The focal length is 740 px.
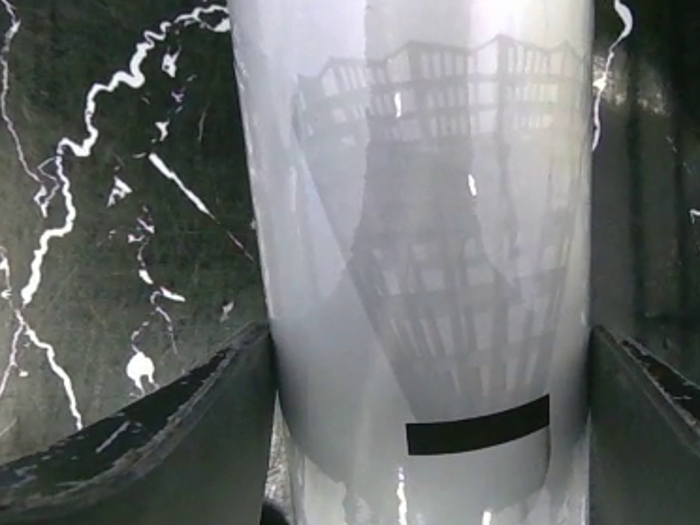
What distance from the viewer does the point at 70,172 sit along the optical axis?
164 millimetres

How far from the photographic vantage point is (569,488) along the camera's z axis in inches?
5.39

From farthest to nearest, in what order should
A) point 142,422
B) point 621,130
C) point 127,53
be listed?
1. point 621,130
2. point 127,53
3. point 142,422

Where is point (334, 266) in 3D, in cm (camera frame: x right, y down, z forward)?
(-0.2, 0.1, 12.1)

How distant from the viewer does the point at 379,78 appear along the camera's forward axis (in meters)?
0.109

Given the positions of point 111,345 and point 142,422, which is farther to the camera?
point 111,345

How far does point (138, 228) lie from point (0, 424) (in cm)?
5.5

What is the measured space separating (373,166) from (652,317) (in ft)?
0.390

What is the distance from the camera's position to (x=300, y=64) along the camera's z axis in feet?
0.372

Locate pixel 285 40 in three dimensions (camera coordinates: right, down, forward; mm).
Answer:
(-10, -34, 114)

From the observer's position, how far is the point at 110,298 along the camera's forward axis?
0.567ft

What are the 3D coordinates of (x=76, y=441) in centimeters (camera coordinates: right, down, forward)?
(-3.3, 2.2, 9.5)

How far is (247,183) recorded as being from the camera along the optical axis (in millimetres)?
170

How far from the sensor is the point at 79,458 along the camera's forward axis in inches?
3.47

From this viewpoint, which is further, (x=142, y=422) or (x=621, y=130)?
(x=621, y=130)

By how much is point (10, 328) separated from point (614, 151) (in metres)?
0.147

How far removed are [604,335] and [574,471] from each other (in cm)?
2.7

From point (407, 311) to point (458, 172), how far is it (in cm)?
2.4

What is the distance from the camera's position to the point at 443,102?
0.109 meters

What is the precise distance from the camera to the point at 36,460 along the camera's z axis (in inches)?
3.52

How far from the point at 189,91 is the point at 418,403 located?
0.085m

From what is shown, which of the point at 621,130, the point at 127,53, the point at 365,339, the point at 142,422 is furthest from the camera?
the point at 621,130

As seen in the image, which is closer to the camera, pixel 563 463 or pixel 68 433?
pixel 563 463
